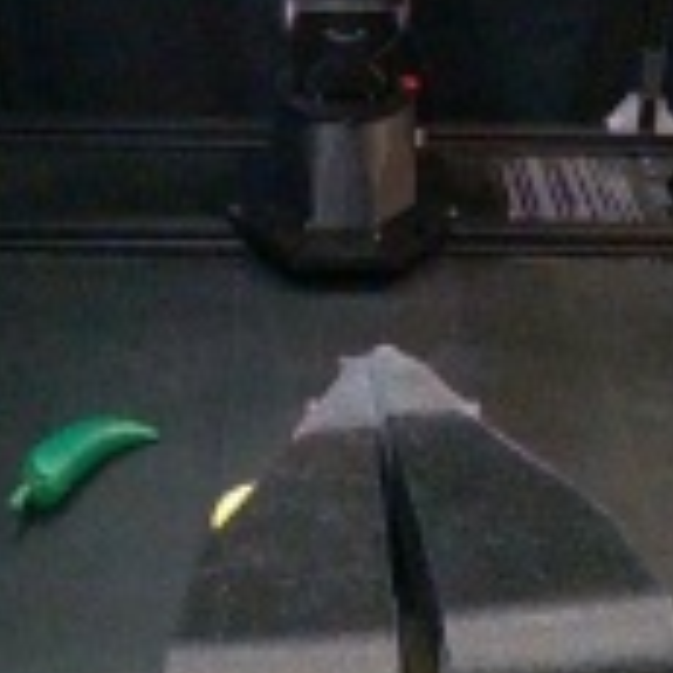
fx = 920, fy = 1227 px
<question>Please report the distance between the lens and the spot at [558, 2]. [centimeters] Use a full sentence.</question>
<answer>The spot at [558, 2] appears at a camera distance of 101.1 cm.</answer>
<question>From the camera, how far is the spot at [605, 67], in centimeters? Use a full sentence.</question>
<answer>The spot at [605, 67] appears at a camera distance of 104.0 cm.</answer>
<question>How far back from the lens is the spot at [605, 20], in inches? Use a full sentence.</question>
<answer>The spot at [605, 20] has a depth from the camera of 40.1 in.</answer>
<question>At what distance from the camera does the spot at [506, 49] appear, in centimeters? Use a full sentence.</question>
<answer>Along the camera's viewing axis, the spot at [506, 49] is 103.2 cm out.</answer>
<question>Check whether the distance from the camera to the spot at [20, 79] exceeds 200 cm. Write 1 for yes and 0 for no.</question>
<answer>0</answer>
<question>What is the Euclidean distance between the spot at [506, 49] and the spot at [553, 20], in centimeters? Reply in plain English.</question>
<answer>Straight-line distance, the spot at [506, 49] to the spot at [553, 20]: 5.8 cm.</answer>
